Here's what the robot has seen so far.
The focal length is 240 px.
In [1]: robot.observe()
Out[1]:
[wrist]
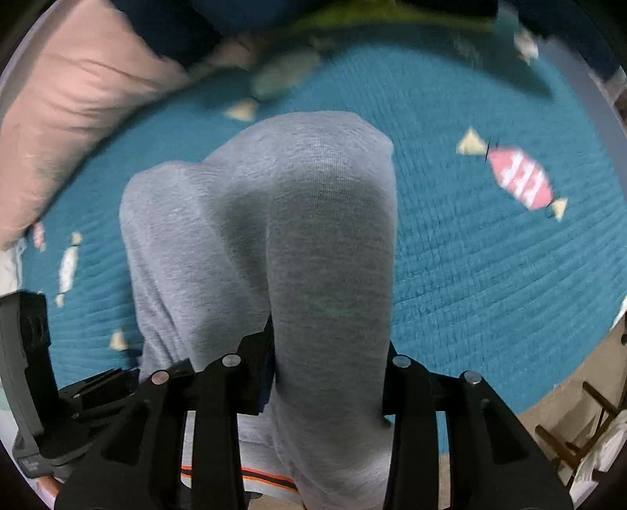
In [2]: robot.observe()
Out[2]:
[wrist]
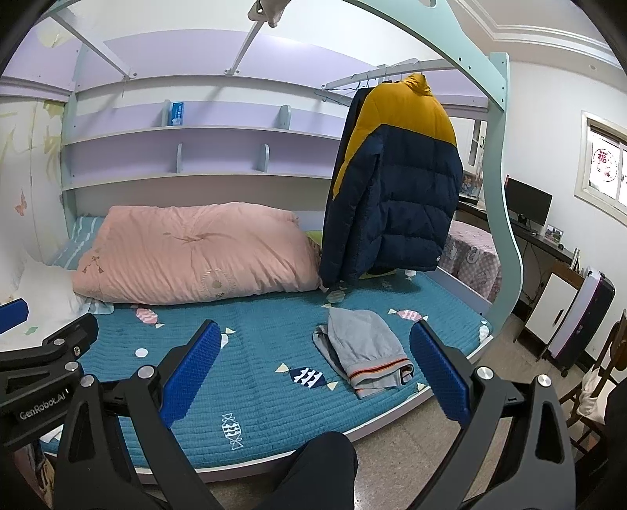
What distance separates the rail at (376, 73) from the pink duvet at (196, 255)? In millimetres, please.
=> roughly 1174 millimeters
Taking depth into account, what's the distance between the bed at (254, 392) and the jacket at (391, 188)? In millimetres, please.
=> roughly 821 millimeters
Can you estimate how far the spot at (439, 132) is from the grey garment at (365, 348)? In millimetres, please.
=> roughly 889 millimeters
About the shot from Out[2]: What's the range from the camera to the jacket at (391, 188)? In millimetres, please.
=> roughly 848 millimeters
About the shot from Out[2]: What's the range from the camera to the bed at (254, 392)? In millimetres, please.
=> roughly 581 millimeters
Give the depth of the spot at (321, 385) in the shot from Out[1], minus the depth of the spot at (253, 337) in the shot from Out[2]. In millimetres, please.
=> -680 millimeters
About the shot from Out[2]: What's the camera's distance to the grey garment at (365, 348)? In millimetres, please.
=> roughly 736 millimeters
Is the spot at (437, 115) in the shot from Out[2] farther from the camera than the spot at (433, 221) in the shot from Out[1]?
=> yes
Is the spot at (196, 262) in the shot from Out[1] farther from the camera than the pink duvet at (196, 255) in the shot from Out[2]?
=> no
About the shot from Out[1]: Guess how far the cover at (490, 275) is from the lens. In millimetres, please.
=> roughly 189 millimeters
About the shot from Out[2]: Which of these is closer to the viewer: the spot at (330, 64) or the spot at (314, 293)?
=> the spot at (314, 293)
